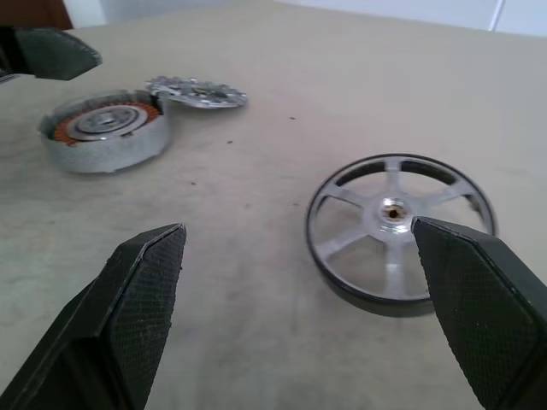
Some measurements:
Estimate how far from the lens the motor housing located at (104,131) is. 249 millimeters
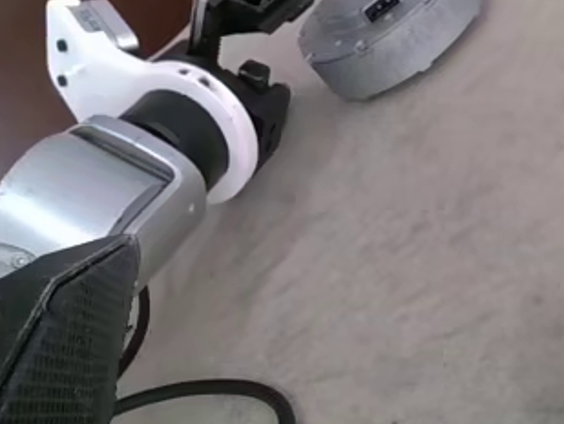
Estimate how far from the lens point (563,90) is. 247 millimeters
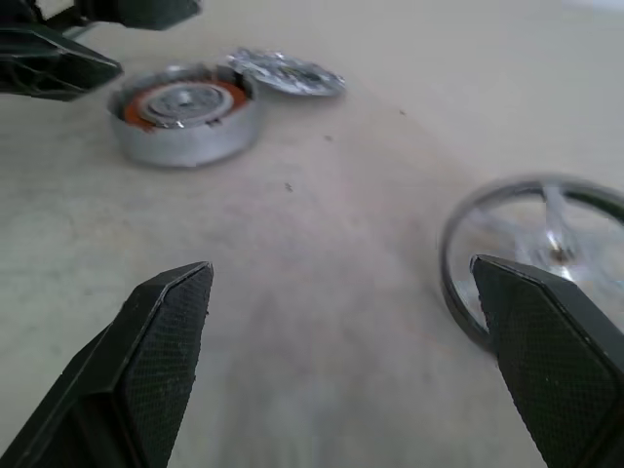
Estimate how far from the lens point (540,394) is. 72 millimeters
